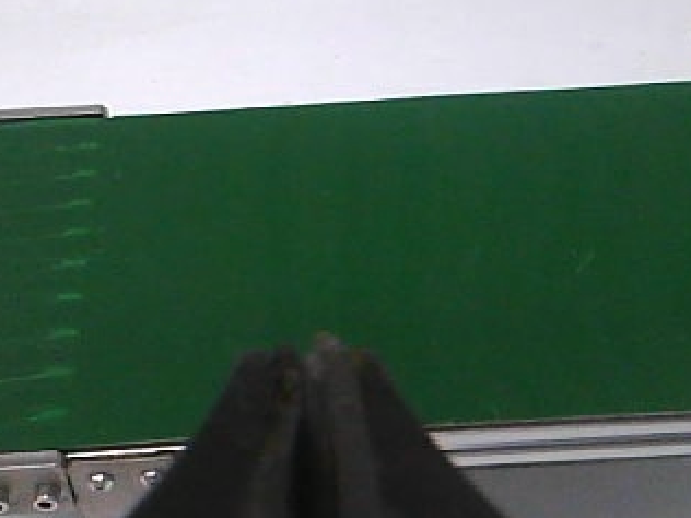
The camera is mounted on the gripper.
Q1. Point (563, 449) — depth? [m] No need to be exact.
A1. About 0.33 m from the camera.

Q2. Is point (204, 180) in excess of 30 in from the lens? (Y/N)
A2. N.

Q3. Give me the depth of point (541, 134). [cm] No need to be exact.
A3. Depth: 41 cm.

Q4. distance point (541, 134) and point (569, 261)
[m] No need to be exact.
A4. Roughly 0.06 m.

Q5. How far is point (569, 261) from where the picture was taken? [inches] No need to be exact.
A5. That's 15 in.

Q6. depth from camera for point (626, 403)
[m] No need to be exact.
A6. 0.33 m from the camera.

